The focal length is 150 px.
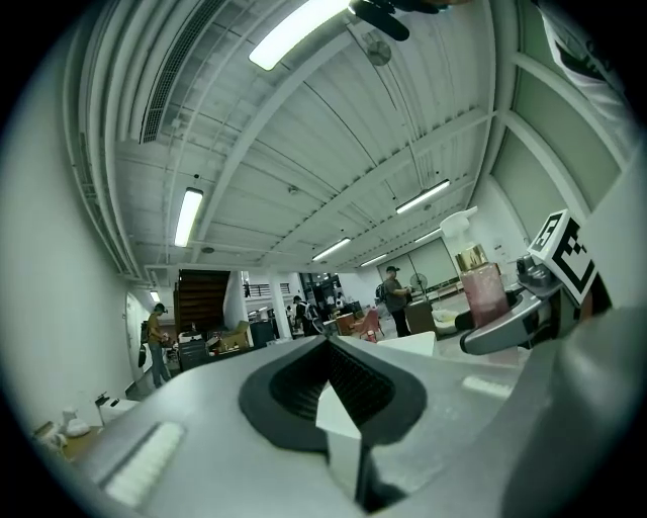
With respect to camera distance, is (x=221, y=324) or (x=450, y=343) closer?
(x=450, y=343)

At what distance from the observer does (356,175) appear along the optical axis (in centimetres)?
206.6

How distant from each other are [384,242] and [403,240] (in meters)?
0.62

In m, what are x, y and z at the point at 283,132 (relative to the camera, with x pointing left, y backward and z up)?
(0.417, -1.224, 1.276)

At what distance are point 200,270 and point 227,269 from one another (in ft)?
2.36

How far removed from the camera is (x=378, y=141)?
156.3cm

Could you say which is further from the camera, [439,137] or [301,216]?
[301,216]

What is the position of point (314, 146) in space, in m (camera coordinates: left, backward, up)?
(0.120, -1.471, 1.278)

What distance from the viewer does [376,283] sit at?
16.442ft

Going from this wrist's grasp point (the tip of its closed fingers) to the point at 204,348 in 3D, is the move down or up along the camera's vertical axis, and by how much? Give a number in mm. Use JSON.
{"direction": "down", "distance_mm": 1574}

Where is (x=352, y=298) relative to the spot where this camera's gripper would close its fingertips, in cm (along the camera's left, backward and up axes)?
(-96.0, -529.3, -134.9)

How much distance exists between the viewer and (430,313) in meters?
2.28

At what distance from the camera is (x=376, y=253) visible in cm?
491.2

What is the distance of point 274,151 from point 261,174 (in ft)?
1.13

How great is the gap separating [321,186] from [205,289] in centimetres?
360.1

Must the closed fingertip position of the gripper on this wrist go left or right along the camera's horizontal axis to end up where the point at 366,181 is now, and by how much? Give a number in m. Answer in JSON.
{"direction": "right", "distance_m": 0.600}

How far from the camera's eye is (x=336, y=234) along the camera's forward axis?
12.186 ft

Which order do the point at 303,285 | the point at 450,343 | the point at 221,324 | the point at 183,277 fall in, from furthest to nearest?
the point at 303,285
the point at 221,324
the point at 183,277
the point at 450,343

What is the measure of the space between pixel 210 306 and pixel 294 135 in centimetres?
428.5

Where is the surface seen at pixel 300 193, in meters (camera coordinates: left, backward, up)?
(0.366, -2.128, 0.984)

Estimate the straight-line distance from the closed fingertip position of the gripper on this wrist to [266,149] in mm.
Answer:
1844

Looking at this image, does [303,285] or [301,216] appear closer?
[301,216]

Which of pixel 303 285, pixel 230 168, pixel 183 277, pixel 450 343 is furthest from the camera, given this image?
pixel 303 285

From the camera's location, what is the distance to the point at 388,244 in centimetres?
477.6

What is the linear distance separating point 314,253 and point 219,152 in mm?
3531

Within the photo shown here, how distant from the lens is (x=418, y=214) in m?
3.65

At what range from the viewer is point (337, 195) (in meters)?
2.37
